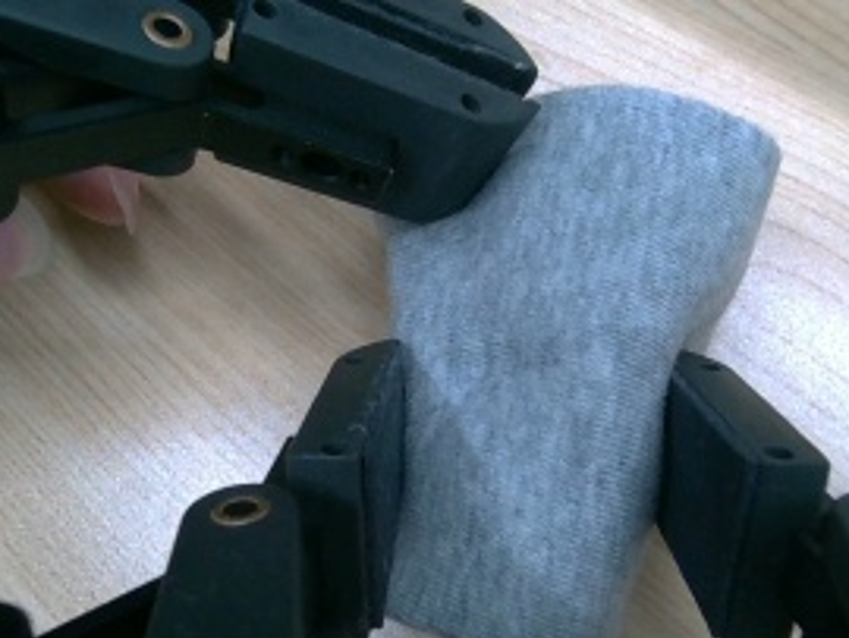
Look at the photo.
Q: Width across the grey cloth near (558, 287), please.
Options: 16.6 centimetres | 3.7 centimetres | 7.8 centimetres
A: 3.7 centimetres
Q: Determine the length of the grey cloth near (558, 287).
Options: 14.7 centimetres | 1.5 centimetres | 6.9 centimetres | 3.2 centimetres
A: 6.9 centimetres
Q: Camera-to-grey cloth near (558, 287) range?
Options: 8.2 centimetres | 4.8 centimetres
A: 8.2 centimetres
